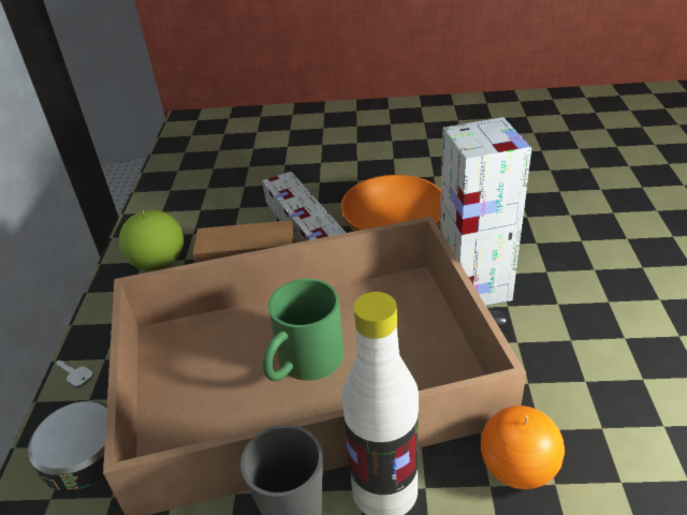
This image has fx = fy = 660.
the spot at pixel (338, 415) distance from lens: 58.1 centimeters
viewer distance to the mug at (304, 342): 67.1 centimeters
the cup at (284, 470) depth value: 57.3 centimeters
excess range of the spot at pixel (412, 126) relative to the box at (298, 208): 24.2 centimeters
